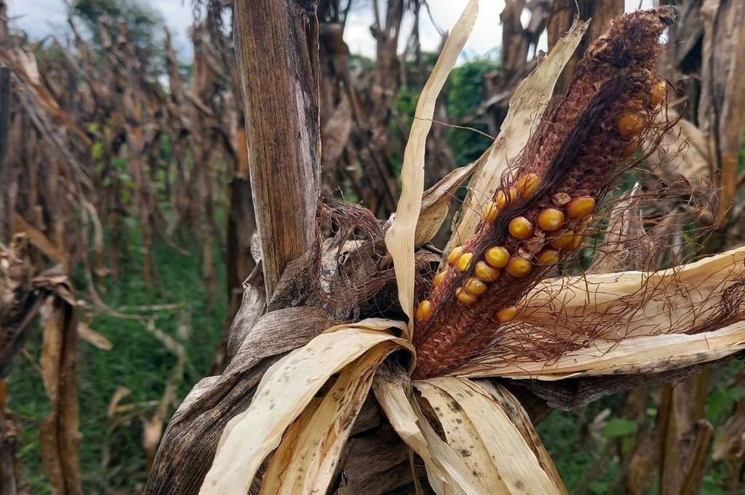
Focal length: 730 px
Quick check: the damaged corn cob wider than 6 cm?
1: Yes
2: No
2
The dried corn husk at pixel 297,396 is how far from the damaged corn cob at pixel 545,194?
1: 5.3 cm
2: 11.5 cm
2
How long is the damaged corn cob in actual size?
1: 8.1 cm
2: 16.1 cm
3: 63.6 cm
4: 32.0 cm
2
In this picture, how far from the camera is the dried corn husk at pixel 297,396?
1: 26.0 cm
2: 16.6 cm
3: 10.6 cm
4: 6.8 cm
1
